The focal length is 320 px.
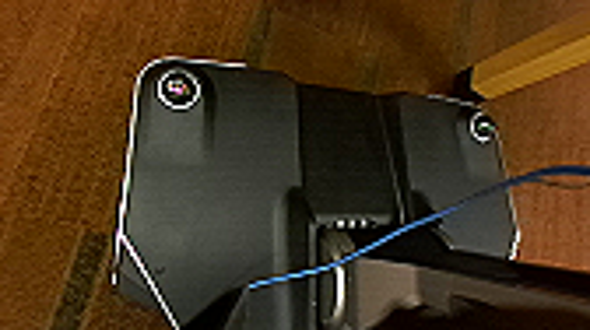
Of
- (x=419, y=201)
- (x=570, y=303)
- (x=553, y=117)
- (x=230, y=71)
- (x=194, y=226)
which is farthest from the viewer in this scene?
(x=553, y=117)

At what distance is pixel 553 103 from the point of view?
1145 millimetres

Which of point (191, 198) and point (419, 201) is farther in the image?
point (419, 201)

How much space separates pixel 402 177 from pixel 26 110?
2.342 feet

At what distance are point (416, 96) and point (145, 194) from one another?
0.475 metres

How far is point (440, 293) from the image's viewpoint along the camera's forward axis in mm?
245

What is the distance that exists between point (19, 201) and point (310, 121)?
55.9cm

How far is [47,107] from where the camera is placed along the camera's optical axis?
2.051 ft

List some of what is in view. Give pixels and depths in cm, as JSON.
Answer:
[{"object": "brown wood floor", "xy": [61, 131], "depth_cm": 62.6}]

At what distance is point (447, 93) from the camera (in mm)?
979

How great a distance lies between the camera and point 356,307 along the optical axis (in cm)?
33.8

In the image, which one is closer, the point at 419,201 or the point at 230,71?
the point at 230,71

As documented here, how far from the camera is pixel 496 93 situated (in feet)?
2.934

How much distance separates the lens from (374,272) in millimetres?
321

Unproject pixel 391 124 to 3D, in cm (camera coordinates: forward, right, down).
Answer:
(57.0, 17.3, -7.3)

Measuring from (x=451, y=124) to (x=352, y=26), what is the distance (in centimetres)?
44.8

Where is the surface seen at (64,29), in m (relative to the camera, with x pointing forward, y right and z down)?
(0.653, -0.470, -0.278)

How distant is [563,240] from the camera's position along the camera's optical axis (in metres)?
1.086
